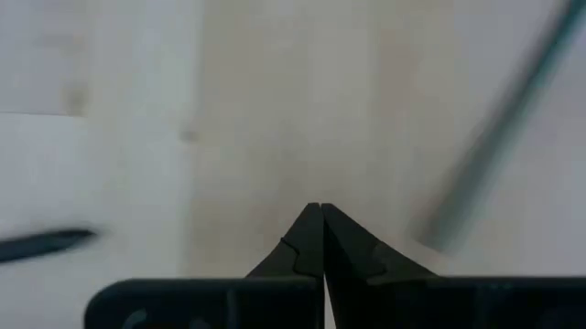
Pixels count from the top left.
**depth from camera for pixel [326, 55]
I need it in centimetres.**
about 13 centimetres

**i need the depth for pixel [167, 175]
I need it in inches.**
about 5 inches

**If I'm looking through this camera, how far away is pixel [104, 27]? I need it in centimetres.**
about 13 centimetres

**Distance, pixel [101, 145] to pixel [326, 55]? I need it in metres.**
about 0.11 metres

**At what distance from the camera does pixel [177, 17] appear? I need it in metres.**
about 0.13 metres

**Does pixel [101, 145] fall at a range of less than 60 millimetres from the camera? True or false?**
false

